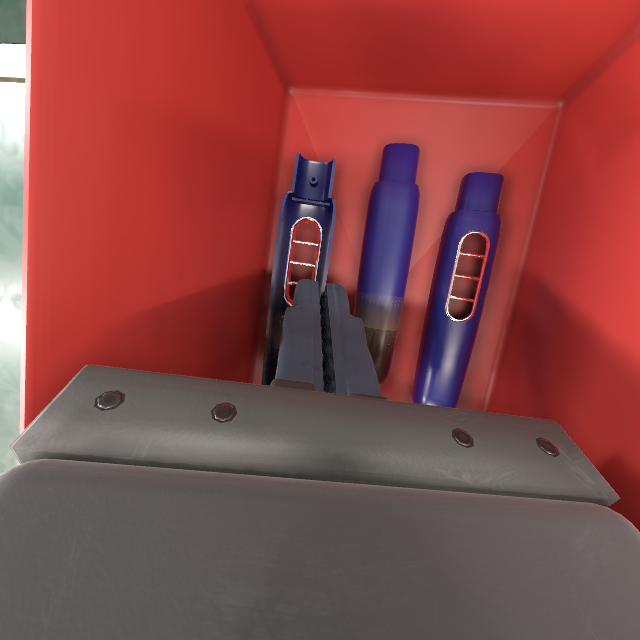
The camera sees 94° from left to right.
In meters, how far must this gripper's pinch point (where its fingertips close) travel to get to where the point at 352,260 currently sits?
0.033

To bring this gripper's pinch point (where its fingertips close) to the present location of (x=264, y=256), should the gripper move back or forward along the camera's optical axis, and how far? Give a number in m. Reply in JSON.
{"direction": "forward", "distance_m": 0.021}

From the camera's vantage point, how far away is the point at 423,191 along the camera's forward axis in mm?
157

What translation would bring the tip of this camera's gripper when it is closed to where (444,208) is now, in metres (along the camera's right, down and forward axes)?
(0.066, -0.048, 0.004)

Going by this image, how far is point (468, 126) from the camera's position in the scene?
0.492 ft

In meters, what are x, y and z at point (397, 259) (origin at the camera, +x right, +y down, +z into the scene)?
(0.039, -0.031, 0.150)

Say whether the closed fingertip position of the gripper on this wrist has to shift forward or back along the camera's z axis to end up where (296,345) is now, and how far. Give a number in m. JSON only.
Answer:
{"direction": "back", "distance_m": 0.053}

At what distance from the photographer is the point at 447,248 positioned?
14.8 cm

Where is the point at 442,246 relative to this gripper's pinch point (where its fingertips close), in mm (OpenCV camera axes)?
(64, -27, 0)

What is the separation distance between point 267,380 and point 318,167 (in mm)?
113

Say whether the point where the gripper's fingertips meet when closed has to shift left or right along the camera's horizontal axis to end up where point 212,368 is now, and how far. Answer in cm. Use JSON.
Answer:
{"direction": "left", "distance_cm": 5.0}

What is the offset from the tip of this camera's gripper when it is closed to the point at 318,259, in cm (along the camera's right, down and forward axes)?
(0.0, -2.0, 0.1)

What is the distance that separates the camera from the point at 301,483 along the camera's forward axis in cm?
5.0

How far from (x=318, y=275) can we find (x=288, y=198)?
40 millimetres

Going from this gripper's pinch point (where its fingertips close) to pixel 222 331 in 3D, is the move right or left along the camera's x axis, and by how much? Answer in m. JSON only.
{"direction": "left", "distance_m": 0.046}

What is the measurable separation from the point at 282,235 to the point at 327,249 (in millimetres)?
23

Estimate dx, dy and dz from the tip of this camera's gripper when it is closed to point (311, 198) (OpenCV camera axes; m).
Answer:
(-0.004, -0.050, -0.003)

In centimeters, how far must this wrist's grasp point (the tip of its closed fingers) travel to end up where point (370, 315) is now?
2.9

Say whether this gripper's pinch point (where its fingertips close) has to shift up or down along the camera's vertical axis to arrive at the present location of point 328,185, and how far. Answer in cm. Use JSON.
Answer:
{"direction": "up", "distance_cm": 5.5}

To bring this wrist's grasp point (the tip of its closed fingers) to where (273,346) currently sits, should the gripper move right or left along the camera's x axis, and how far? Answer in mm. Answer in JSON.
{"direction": "left", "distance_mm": 24}
